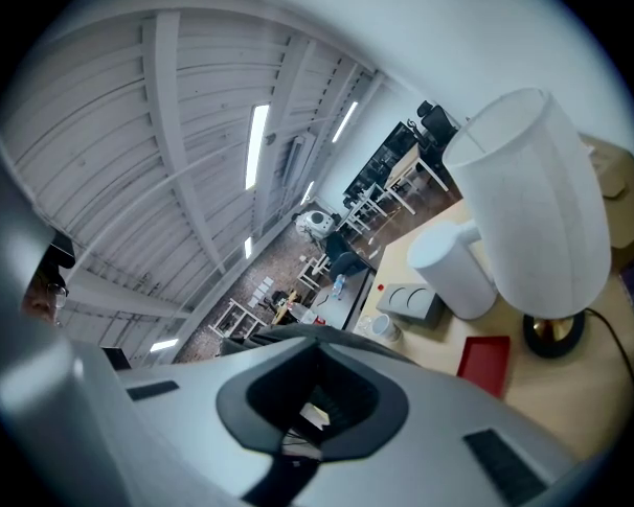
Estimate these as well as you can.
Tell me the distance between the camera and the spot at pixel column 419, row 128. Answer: 235 cm
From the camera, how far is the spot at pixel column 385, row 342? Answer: 48 cm
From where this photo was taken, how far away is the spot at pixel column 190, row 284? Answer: 299 cm
